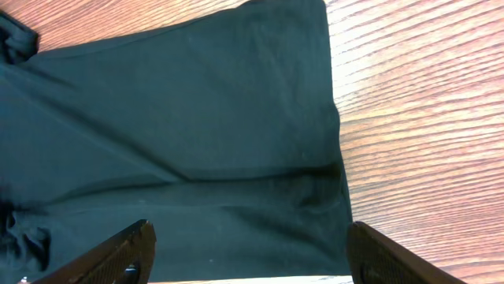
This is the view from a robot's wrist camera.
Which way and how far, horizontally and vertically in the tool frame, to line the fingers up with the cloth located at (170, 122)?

95 millimetres left and 34 millimetres down.

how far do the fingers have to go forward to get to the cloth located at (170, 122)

Around 210 millimetres.

